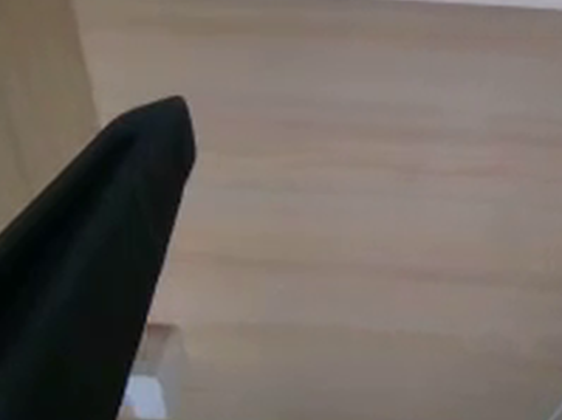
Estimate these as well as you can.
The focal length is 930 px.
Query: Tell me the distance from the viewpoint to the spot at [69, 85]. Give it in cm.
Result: Close to 95.8 centimeters.
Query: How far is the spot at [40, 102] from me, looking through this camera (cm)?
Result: That's 90.6 centimeters.
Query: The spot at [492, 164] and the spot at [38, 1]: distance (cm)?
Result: The distance is about 46.5 centimeters.
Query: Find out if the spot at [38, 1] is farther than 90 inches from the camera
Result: No.
